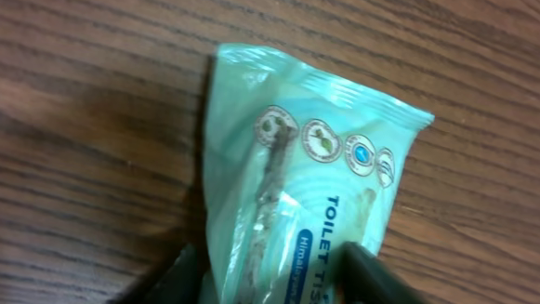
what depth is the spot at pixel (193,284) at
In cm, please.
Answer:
8.7 cm
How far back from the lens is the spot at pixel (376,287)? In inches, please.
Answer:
2.6 in
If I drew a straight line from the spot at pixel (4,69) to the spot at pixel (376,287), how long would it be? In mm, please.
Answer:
124 mm
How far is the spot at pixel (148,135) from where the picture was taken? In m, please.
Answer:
0.108 m
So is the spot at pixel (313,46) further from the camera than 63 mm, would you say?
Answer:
Yep
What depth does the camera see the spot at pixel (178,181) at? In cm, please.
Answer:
11.2 cm
